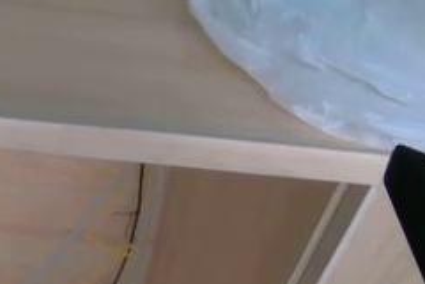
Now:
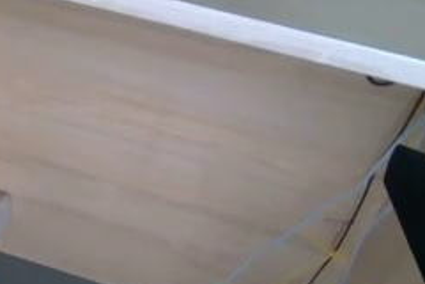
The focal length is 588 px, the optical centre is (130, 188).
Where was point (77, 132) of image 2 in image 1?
out of view
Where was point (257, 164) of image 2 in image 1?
[24, 170]
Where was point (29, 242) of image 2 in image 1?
out of view
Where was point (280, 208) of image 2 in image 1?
[64, 211]
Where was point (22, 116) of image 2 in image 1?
out of view
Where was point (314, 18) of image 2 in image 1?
out of view
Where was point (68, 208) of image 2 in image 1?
out of view
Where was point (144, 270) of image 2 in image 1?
out of view
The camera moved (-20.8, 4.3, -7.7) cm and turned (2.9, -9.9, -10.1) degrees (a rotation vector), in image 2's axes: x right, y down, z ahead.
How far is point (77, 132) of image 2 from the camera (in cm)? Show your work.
Match in image 1: out of view, so can't triangulate
Depth by eye ≈ 100.8 cm
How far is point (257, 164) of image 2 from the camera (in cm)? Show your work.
Match in image 1: (24, 170)
Lens distortion: small
With the camera's turn undone = (24, 170) rotated by (-2.9, 9.9, 10.1) degrees = (128, 191)
Parallax in x = 128 - 257 = -129 px
Pixels from centre = 128 - 130 = -2 px
Depth = (focal length × move right - pixels from centre × move ahead) / parallax = (588 × (-20.8) - (-2) × (-7.7)) / (-129) = (-12230.4 - 15.4) / (-129) = -12245.8 / (-129) = 94.9 cm
